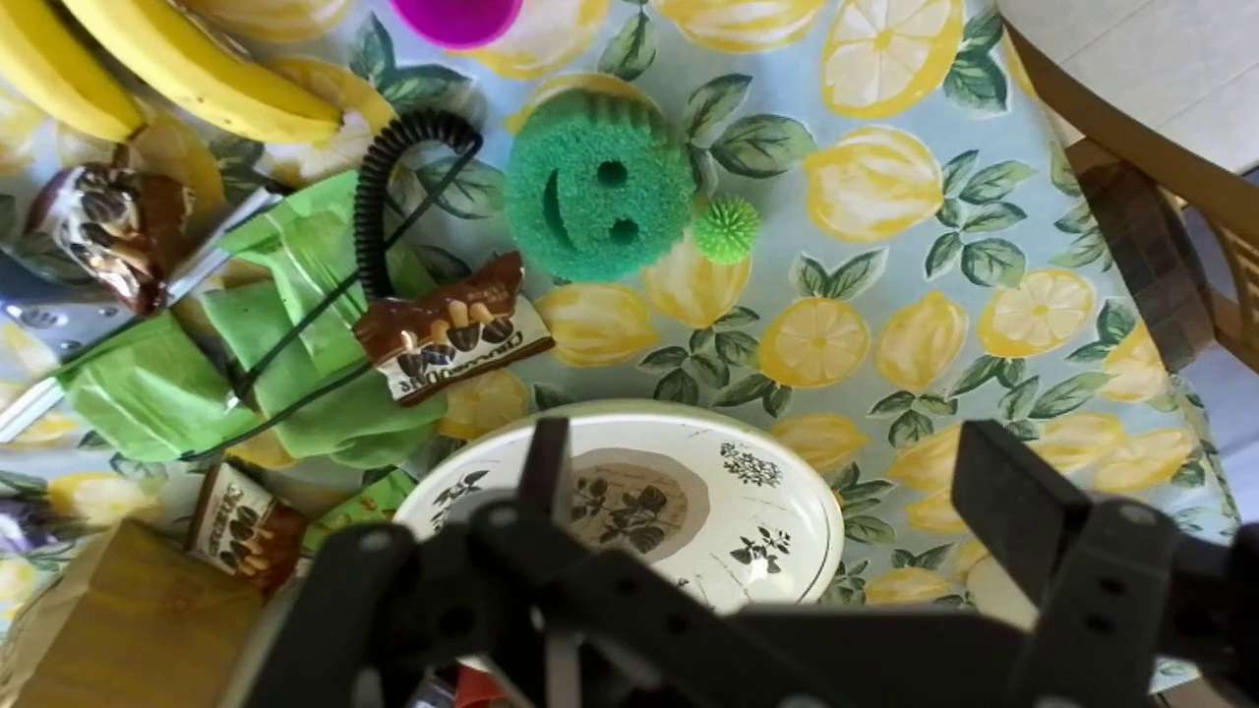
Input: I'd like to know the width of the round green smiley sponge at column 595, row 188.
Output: roughly 9.7 cm
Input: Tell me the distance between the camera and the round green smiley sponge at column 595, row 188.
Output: roughly 36.2 cm
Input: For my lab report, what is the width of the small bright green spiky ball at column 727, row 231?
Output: roughly 3.7 cm
